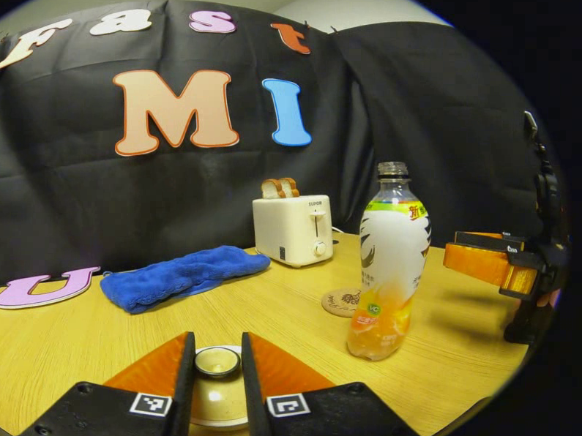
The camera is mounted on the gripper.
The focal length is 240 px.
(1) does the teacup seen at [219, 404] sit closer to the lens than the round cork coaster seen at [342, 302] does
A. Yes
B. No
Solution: A
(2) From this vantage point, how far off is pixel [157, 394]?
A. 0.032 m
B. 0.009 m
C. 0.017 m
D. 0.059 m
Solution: D
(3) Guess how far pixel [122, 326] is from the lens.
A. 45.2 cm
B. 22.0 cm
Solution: B
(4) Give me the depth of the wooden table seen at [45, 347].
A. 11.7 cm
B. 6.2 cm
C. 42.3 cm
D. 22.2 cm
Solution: A
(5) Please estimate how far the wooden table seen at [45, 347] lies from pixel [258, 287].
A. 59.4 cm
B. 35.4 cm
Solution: B
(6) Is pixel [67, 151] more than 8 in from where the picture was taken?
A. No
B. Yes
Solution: B
